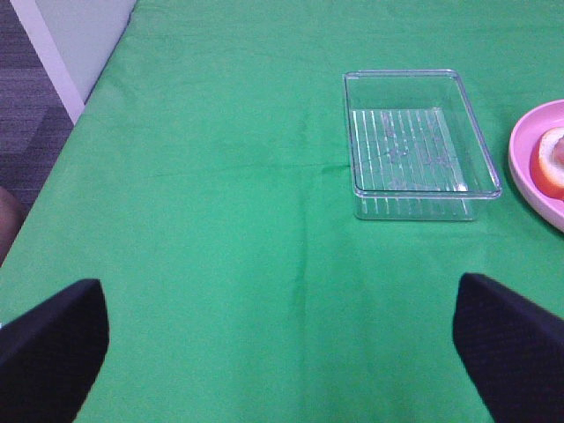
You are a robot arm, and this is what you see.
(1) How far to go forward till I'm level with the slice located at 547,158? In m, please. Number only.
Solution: 0.333
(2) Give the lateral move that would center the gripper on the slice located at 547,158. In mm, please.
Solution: right 282
